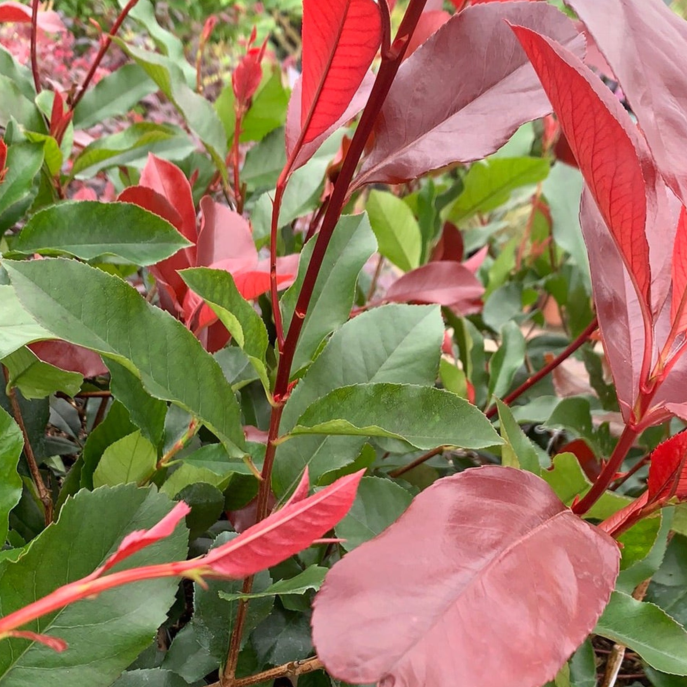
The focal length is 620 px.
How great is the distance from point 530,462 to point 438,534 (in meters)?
0.17

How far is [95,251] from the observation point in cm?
45

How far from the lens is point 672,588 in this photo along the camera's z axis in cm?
56

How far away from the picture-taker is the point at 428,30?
55 centimetres

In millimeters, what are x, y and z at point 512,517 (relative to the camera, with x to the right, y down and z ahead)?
(75, 77, 271)

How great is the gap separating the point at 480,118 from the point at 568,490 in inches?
10.0

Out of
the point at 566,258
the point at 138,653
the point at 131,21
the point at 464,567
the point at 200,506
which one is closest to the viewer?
the point at 464,567

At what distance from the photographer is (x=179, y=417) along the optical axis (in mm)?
443

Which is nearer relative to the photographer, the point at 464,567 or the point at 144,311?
the point at 464,567

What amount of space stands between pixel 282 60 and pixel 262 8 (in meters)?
0.36

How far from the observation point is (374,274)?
3.34ft

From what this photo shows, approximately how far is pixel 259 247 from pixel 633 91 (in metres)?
0.39

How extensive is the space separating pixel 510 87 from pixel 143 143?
45 centimetres

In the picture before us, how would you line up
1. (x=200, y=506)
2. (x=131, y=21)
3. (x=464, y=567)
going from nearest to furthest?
(x=464, y=567) → (x=200, y=506) → (x=131, y=21)

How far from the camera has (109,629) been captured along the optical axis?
1.01 feet

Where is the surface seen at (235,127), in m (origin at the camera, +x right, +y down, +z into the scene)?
(-0.12, -0.24, 0.68)

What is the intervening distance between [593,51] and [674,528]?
406mm

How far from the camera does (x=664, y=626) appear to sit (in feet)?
1.13

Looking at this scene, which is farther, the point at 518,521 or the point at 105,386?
the point at 105,386

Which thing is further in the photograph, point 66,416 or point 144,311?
point 66,416

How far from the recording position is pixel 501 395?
0.63 metres

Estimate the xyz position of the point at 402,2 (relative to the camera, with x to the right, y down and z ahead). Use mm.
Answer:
(258, -1484, 2687)

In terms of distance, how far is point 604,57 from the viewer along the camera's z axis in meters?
0.25
